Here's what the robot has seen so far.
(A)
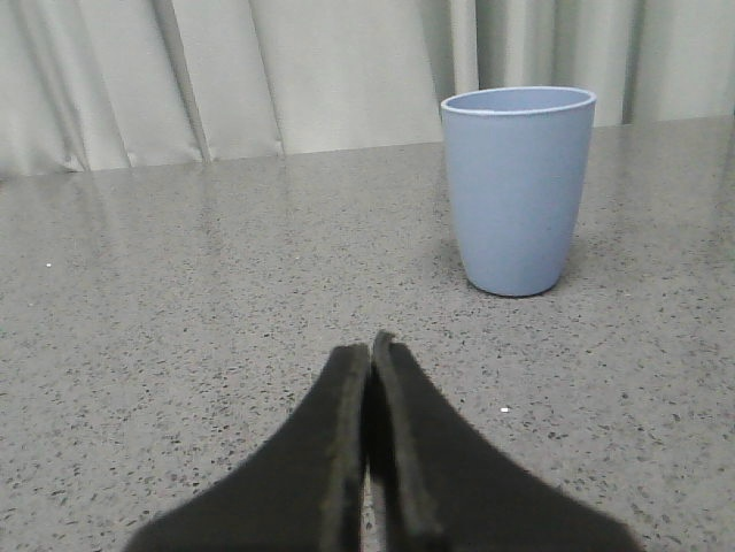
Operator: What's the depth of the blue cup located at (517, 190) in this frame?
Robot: 28.1cm.
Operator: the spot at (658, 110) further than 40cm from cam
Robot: Yes.
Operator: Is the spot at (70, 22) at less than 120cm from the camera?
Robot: Yes.
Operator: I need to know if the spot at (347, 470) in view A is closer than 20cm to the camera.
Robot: Yes.
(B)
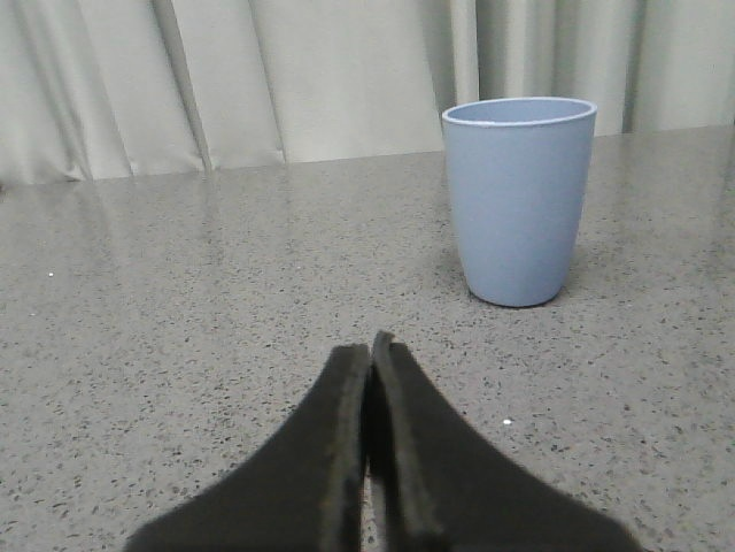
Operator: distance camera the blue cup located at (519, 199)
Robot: 28.2cm.
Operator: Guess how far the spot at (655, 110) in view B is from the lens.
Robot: 70.6cm.
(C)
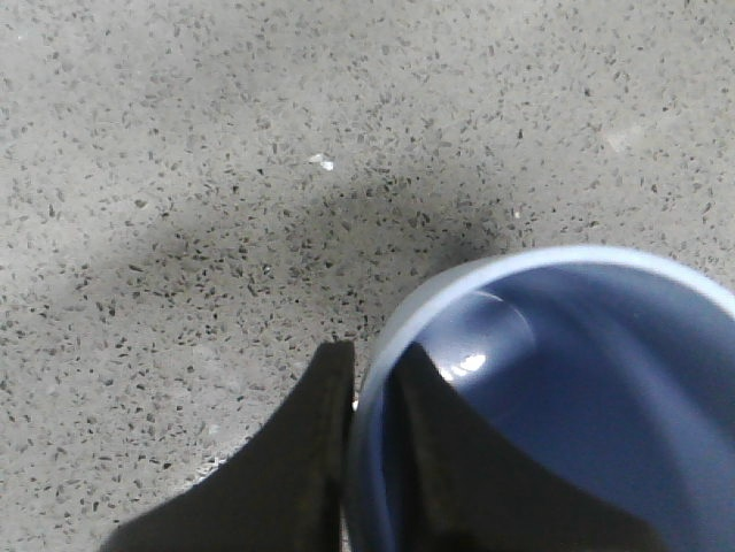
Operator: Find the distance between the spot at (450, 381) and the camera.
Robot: 18.9cm.
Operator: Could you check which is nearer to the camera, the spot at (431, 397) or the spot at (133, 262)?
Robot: The spot at (431, 397).
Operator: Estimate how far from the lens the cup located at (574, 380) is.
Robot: 16.7cm.
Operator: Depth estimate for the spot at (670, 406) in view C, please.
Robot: 13.5cm.
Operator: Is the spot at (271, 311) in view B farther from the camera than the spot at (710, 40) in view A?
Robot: No.
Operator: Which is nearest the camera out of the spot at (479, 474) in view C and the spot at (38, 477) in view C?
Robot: The spot at (479, 474) in view C.
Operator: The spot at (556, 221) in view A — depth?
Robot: 29.4cm.
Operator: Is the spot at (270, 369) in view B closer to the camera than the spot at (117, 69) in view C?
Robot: No.
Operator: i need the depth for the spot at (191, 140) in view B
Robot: 65.7cm.
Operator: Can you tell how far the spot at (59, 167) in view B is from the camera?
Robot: 66.7cm.
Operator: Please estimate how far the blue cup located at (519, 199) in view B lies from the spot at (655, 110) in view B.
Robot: 52.9cm.
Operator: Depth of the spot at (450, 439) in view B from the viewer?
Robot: 7.9cm.
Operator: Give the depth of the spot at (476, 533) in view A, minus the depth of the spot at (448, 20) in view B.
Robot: -58.2cm.
